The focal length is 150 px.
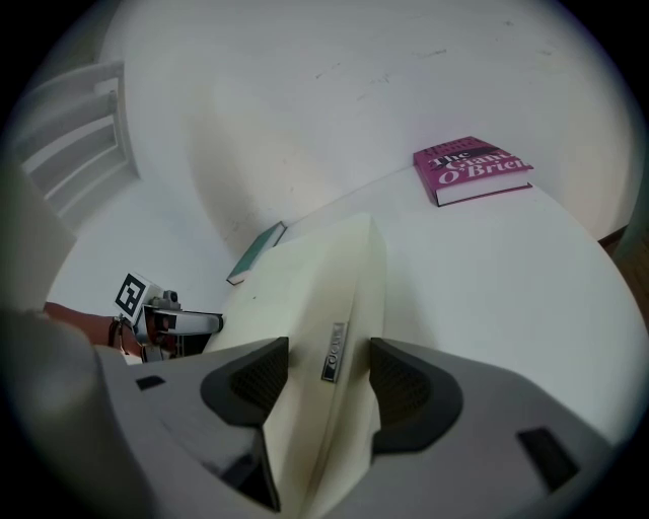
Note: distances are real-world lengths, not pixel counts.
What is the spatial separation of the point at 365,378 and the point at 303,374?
1.67 inches

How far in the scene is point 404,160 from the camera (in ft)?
1.124

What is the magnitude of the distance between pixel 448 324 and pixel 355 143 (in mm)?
433

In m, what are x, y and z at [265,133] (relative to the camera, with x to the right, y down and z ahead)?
(-0.178, -0.368, 0.352)

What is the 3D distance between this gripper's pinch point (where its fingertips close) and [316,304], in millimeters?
21

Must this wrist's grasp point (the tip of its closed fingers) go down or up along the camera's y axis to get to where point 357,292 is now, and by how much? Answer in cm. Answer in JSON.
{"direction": "up", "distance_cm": 3.0}

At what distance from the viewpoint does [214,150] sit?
397 millimetres

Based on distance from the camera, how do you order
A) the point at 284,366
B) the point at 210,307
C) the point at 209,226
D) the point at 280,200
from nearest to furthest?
1. the point at 284,366
2. the point at 280,200
3. the point at 209,226
4. the point at 210,307

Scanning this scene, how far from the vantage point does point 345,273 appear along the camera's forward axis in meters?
0.119

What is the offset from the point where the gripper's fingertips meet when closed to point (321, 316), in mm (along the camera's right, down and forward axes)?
(4, -12, 1)

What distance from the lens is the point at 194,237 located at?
0.784 meters

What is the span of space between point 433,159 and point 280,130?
1.294 ft

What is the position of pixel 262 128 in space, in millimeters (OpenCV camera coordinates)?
(-185, -380, 342)

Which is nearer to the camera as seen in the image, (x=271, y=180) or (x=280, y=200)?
(x=271, y=180)

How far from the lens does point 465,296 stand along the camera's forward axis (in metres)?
0.114

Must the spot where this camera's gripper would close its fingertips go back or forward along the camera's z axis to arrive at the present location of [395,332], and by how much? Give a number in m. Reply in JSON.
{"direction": "forward", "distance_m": 0.029}

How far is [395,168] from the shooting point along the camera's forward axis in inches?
14.30

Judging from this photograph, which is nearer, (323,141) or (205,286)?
(323,141)

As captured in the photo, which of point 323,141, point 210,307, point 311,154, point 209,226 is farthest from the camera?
point 210,307

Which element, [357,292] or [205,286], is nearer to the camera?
[357,292]

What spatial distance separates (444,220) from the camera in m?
0.181

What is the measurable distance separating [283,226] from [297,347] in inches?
21.03

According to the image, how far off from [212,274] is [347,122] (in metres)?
1.027

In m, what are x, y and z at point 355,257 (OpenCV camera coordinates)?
(0.024, -0.002, 0.124)

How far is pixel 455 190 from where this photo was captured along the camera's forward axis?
0.169 m

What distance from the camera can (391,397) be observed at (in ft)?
0.206

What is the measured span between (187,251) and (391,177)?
3.543 feet
